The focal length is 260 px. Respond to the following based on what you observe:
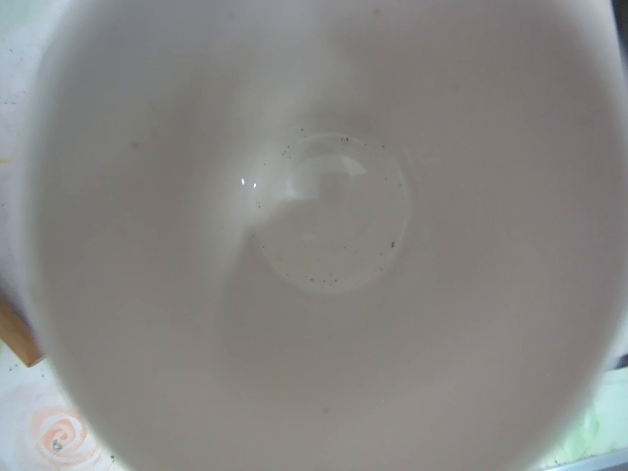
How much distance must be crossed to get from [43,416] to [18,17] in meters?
0.24

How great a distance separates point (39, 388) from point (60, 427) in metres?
0.03

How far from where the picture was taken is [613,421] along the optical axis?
177mm

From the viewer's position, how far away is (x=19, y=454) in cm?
18.9

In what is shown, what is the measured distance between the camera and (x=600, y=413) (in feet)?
0.58

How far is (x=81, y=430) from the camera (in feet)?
0.61

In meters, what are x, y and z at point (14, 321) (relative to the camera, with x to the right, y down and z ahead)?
(-0.189, 0.051, 0.177)

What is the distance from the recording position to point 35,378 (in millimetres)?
186

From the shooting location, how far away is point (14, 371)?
18.6 centimetres

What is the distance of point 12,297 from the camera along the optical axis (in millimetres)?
183

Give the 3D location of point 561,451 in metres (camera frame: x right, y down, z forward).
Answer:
(0.170, 0.139, 0.179)

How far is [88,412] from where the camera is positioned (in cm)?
6.5

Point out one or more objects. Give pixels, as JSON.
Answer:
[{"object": "cup", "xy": [333, 212]}]
